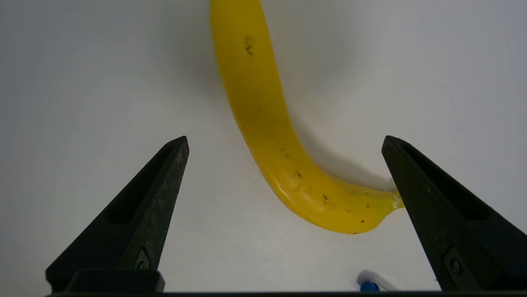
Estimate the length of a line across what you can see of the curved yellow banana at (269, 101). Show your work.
Actual size ≈ 16.2 cm
Opposite edges: (210, 19), (364, 232)
Apparent size = √((364 - 210)² + (232 - 19)²) = 263 px
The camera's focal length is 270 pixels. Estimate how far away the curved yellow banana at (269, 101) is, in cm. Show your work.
Distance from the camera = focal length × actual size / apparent size = 270 × 16.2 / 263 = 16.6 cm
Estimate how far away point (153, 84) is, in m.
0.182
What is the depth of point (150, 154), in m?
0.191
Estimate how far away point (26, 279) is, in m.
0.209
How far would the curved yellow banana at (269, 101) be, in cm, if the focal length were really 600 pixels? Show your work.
Distance from the camera = focal length × actual size / apparent size = 600 × 16.2 / 263 = 37.0 cm
